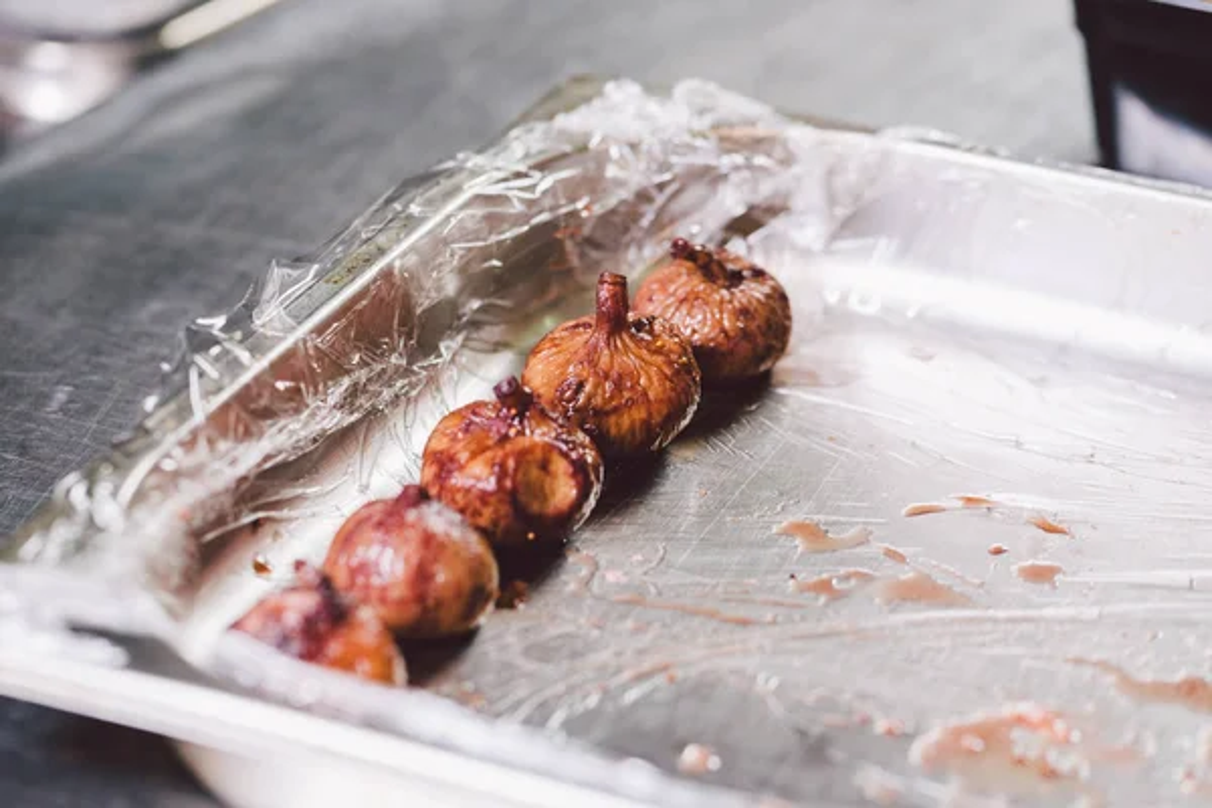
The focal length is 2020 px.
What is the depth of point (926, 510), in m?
0.56
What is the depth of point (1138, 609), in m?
0.52
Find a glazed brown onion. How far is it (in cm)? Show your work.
Location: (617, 374)
Edge pixels: (548, 334), (689, 421)
Size in the image = √((689 - 548)² + (421 - 334)²) = 166 px
Physical size ≈ 4.6 cm
Depth = focal length × physical size / size in the image = 2020 × 4.6 / 166 = 56.0 cm
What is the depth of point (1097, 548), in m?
0.55
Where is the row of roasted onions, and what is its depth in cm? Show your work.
Location: (528, 461)
Edge pixels: (293, 655), (762, 271)
Size in the image = √((762 - 293)² + (655 - 271)²) = 606 px
Physical size ≈ 15.7 cm
Depth = focal length × physical size / size in the image = 2020 × 15.7 / 606 = 52.3 cm
